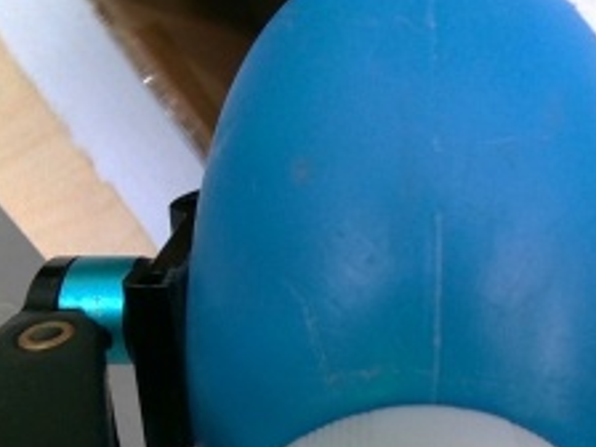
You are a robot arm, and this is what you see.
**Question:** I need to know: is the spot at (272, 381) over 40mm from the camera? Write 1 for yes and 0 for no.
**Answer:** 1

**Question:** How far does the spot at (166, 397) lie from the point of view of this shot?
**Answer:** approx. 87mm

**Question:** Going by depth from the camera, is the spot at (440, 208) the nearer one relative to the spot at (70, 115)? Write 1 for yes and 0 for no.
**Answer:** 1

**Question:** depth of the spot at (22, 384)
**Answer:** approx. 66mm

